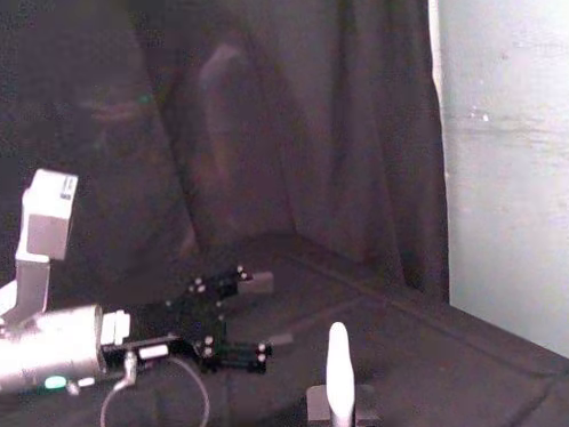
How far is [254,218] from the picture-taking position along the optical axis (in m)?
0.884

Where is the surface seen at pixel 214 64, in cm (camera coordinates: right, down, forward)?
(-11.8, -25.2, 77.7)

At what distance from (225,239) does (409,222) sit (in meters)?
0.366

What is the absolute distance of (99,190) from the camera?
2.499ft

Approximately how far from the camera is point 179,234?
2.738 ft

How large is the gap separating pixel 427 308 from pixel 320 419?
0.446 meters

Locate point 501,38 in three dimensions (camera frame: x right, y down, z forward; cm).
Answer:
(34.6, -28.1, 70.7)

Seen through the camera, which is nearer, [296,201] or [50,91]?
[50,91]

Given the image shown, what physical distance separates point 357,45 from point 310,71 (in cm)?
9.5

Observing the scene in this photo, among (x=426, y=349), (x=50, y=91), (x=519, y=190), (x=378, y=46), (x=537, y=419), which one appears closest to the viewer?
(x=537, y=419)

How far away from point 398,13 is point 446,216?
1.268ft

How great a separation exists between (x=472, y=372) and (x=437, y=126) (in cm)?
52.0

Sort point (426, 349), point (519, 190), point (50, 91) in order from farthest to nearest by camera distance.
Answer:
point (519, 190) → point (50, 91) → point (426, 349)

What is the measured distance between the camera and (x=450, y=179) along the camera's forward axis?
87.2 centimetres

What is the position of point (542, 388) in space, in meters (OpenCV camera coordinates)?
(0.236, 0.161, 0.391)

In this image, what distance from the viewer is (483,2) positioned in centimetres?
71.6

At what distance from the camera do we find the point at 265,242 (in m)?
0.856

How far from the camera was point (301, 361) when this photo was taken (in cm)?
49.5

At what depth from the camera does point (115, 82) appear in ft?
2.385

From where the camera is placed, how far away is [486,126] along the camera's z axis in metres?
0.772

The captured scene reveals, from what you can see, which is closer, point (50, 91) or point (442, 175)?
point (50, 91)

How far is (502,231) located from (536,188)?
0.357 ft

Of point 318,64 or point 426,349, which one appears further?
point 318,64
